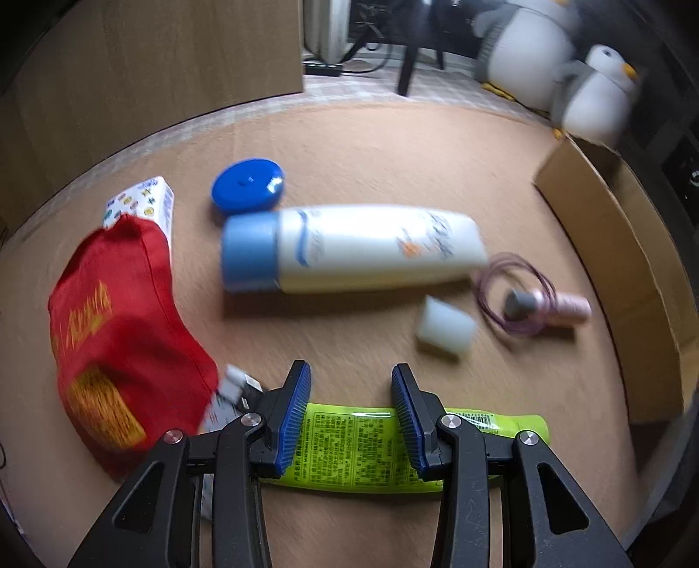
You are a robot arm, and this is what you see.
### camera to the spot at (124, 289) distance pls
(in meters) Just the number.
0.081

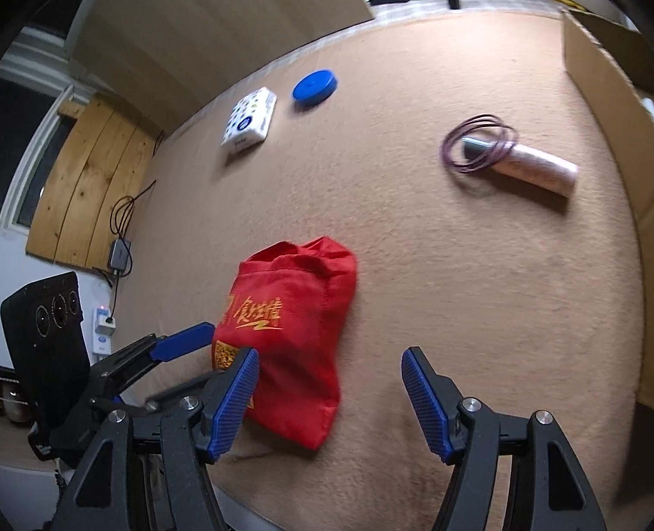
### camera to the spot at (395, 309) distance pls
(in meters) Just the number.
0.144

